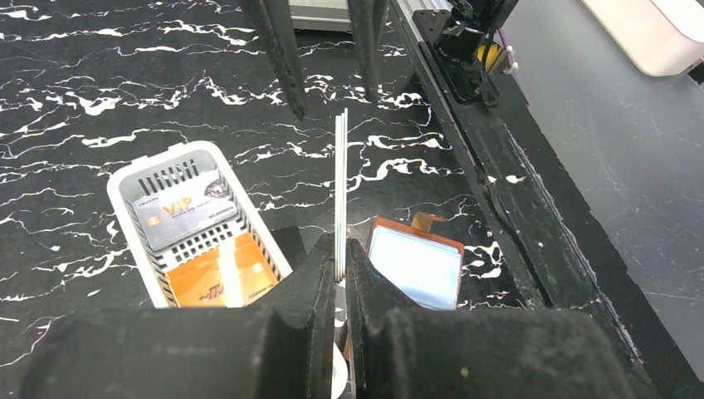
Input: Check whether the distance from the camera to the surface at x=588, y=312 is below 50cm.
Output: Yes
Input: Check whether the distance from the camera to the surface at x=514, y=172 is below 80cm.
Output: Yes
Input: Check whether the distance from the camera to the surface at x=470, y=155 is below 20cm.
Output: No
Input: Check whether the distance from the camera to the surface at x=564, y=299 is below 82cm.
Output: Yes
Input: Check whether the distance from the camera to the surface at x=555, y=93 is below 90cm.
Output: Yes
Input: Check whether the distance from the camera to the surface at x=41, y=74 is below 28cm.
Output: No
